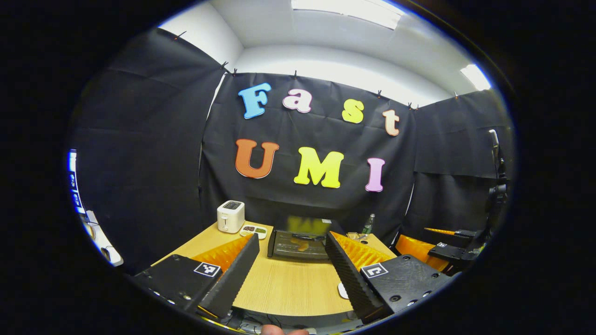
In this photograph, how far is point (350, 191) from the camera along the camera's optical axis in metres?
1.006

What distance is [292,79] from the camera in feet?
3.251

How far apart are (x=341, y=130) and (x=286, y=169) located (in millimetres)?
516

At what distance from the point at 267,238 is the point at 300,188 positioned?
44.2 cm

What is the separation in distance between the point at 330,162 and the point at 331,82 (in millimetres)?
759

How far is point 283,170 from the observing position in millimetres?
1013

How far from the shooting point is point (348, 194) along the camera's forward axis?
3.300 feet

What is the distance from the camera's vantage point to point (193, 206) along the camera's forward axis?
86.7cm

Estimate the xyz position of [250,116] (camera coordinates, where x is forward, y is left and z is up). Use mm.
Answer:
(987, 345, 462)

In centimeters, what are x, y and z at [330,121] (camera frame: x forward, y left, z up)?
(101.2, -24.6, 41.7)

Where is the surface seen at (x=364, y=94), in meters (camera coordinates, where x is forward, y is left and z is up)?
(1.003, -0.564, 0.732)

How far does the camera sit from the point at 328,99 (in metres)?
1.005

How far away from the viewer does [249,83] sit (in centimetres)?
97.2

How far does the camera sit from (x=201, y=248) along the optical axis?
19.05 inches

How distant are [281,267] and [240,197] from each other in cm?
64.3

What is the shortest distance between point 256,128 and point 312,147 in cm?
43.2

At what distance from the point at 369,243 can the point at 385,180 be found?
1.791 feet

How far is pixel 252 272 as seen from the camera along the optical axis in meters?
0.428
